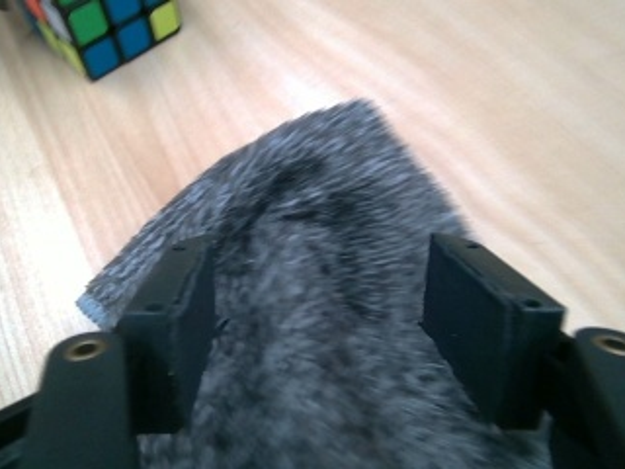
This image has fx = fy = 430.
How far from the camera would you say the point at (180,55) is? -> Roughly 210 mm.
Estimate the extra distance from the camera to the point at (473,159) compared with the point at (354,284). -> The point at (473,159) is farther by 34 mm.
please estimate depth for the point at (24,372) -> Somewhere near 136 mm.
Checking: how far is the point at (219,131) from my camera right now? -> About 189 mm from the camera.
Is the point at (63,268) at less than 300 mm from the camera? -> yes
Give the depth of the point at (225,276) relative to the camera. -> Approximately 154 mm.
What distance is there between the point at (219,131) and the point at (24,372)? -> Somewhere around 120 mm.
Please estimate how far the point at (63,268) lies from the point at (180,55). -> Looks like 121 mm.
